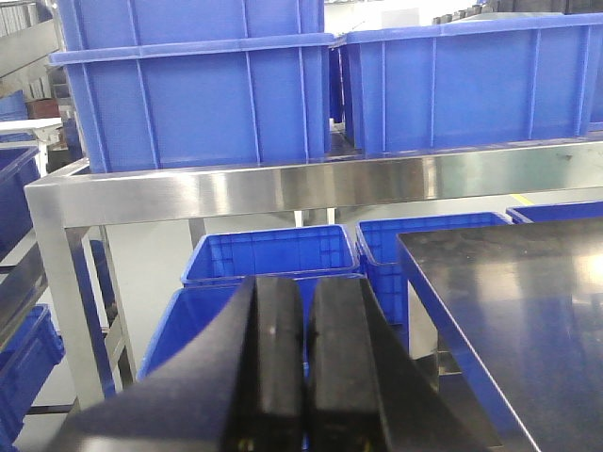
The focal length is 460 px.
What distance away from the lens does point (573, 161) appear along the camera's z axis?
577 millimetres

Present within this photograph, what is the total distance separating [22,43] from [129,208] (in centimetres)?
65.6

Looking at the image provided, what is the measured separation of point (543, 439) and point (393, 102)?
43.4 centimetres

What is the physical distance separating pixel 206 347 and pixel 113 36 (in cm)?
56.6

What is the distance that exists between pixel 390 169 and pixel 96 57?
37.7 cm

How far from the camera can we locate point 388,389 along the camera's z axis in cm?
7.7

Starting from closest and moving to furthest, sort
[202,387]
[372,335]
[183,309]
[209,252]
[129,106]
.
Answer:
1. [202,387]
2. [372,335]
3. [129,106]
4. [183,309]
5. [209,252]

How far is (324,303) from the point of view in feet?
0.340

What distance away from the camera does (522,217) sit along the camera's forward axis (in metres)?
1.262

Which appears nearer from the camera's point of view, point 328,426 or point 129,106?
point 328,426

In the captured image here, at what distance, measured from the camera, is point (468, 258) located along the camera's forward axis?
20.43 inches

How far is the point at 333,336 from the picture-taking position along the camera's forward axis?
92 mm

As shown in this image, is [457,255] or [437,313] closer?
[437,313]

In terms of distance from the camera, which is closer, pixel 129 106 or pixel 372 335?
pixel 372 335

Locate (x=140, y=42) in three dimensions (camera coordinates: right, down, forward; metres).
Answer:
(-0.183, -0.196, 0.565)

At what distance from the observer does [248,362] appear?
8.4cm

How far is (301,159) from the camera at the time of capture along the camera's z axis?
0.608 m

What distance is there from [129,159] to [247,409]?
0.577m

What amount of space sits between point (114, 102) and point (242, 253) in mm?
796

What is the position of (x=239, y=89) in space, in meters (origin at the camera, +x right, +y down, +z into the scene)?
(-0.066, -0.144, 0.585)

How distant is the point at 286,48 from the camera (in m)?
0.570

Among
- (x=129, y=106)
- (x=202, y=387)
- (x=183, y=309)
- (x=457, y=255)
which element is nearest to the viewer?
(x=202, y=387)

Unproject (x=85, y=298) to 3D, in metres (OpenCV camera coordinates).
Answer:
(-0.277, 0.126, 0.626)
